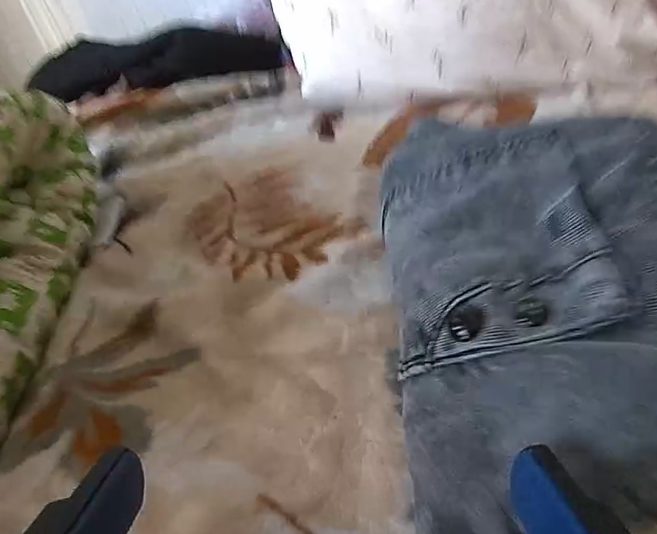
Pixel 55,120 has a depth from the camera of 34 cm.
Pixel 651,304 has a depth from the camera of 13 cm.
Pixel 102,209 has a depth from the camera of 40 cm.
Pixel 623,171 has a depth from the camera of 18 cm.
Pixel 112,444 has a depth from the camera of 21 cm.
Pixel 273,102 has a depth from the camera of 45 cm.
